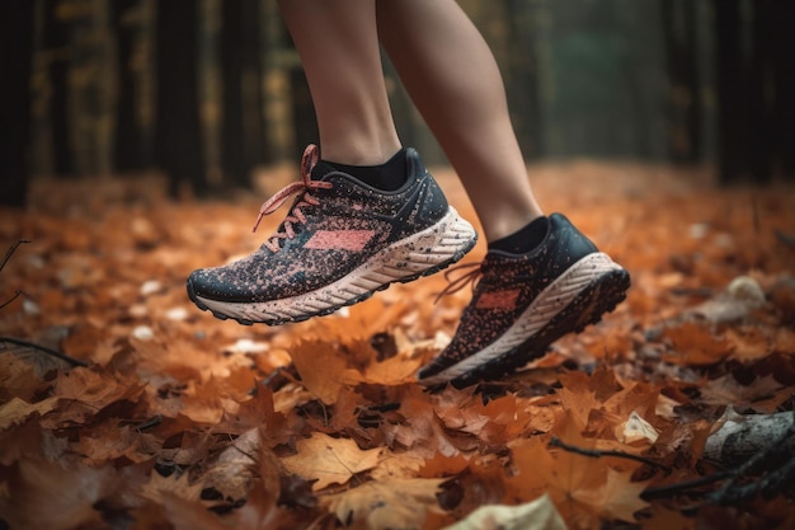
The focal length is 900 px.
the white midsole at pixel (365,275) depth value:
0.87 m
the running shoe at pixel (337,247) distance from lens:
0.87 m
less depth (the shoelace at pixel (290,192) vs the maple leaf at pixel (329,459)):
the maple leaf
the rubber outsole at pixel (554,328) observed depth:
0.92 m
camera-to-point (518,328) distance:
0.92 m
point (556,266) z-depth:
0.91 m
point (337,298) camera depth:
0.85 m
